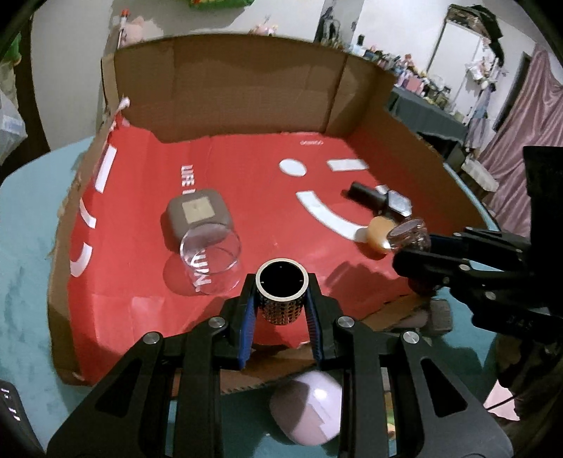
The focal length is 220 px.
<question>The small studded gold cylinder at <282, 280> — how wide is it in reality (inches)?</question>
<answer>About 0.9 inches across.</answer>
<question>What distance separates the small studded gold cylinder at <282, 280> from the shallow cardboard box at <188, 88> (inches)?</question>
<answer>Roughly 8.9 inches in a straight line.</answer>
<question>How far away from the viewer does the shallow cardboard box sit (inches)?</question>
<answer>Estimated at 7.7 inches.</answer>
